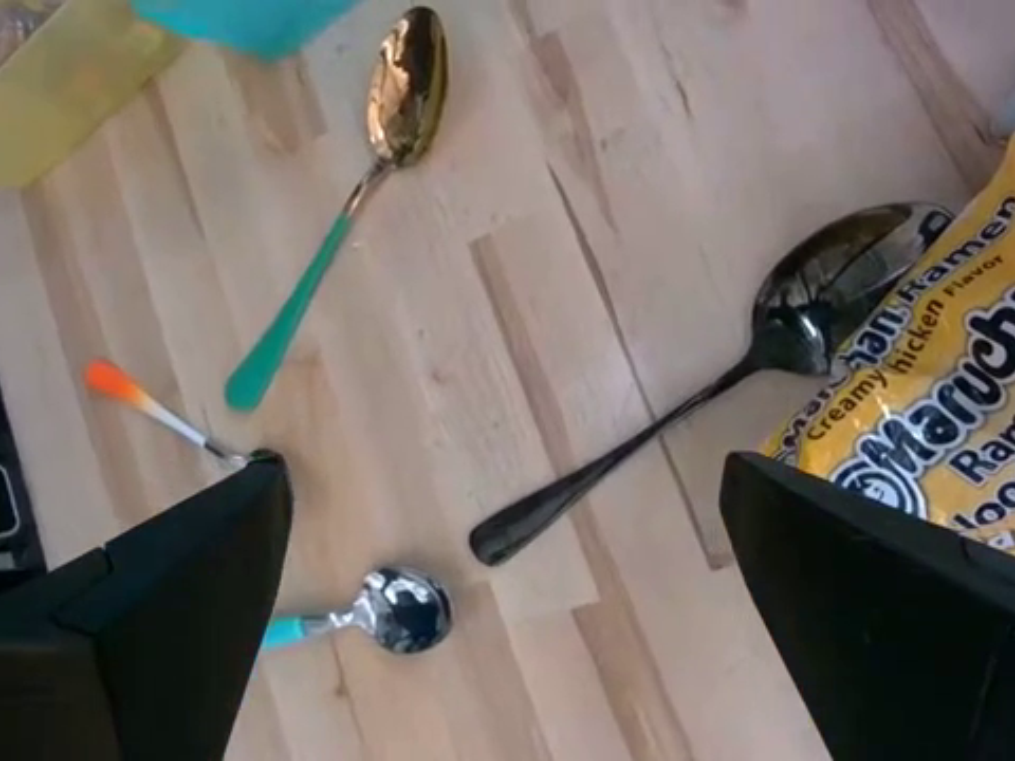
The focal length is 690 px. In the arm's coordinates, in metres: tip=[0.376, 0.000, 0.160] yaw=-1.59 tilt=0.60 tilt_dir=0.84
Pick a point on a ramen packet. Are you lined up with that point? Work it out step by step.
Ramen packet: at (969, 381)
Spot straight below the gripper: (690, 434)
Gap right in the picture ≈ 0.078 m
Gap up in the picture ≈ 0.018 m
Picture right, in the arm's axes = (cos(yaw), sin(yaw)) = (cos(-1.59), sin(-1.59)) = (-0.019, -1.000)
Picture up, in the arm's axes = (-sin(yaw), cos(yaw)) = (1.000, -0.019)
Move = gap right × picture right + gap up × picture up = 0.078 × (-0.019, -1.000) + 0.018 × (1.000, -0.019) = (0.017, -0.078) m
New position = tip + move = (0.376, 0.000) + (0.017, -0.078) = (0.393, -0.078) m
Length of the move = √(0.017² + (-0.078)²) = 0.080 m
Lined up (within 0.02 m)? 0.080 ≥ 0.02, so no
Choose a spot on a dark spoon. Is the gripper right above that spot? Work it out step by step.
Dark spoon: at (715, 392)
Spot straight below the gripper: (690, 434)
Gap right in the picture ≈ 0.010 m
Gap up in the picture ≈ 0.016 m
Picture right, in the arm's axes = (cos(yaw), sin(yaw)) = (cos(-1.59), sin(-1.59)) = (-0.019, -1.000)
Picture up, in the arm's axes = (-sin(yaw), cos(yaw)) = (1.000, -0.019)
Move = gap right × picture right + gap up × picture up = 0.010 × (-0.019, -1.000) + 0.016 × (1.000, -0.019) = (0.016, -0.010) m
New position = tip + move = (0.376, 0.000) + (0.016, -0.010) = (0.392, -0.010) m
Length of the move = √(0.016² + (-0.010)²) = 0.019 m
Lined up (within 0.02 m)? 0.019 < 0.02, so yes
